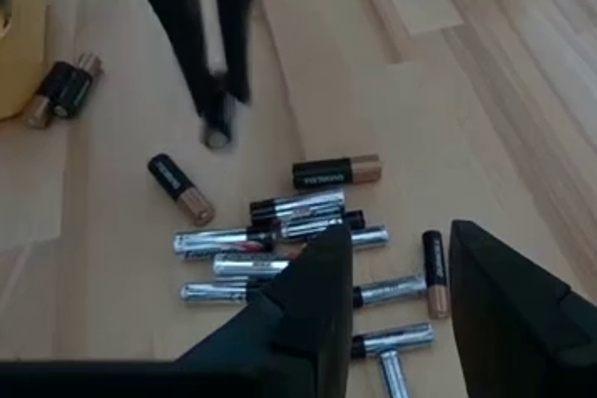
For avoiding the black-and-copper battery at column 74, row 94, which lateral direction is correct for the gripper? Right
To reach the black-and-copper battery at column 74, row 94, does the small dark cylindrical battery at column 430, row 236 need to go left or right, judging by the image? Left
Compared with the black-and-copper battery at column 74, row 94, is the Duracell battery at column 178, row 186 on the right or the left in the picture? Right
